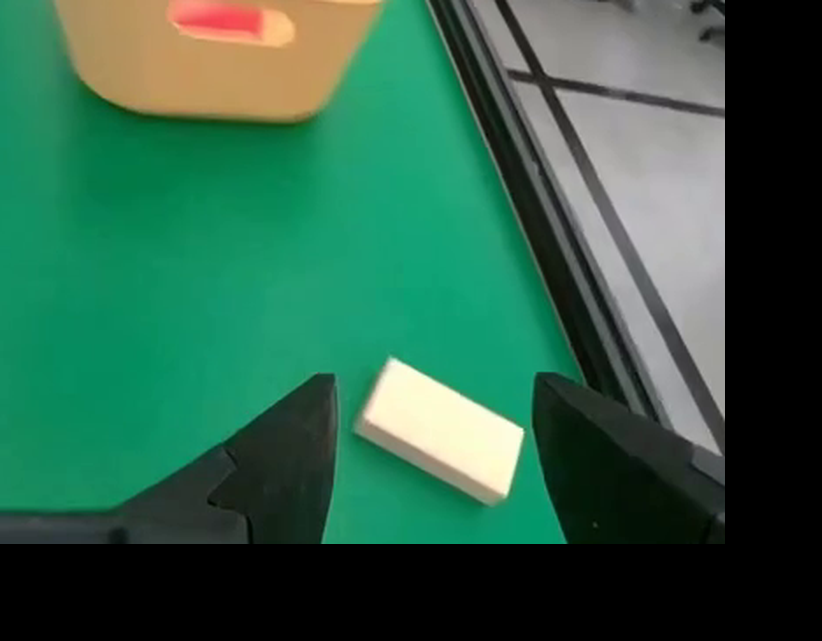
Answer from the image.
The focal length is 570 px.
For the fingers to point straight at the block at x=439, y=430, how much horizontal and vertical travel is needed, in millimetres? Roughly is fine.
That's 12 mm right and 66 mm down.

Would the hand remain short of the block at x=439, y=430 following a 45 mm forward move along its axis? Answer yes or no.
Yes.

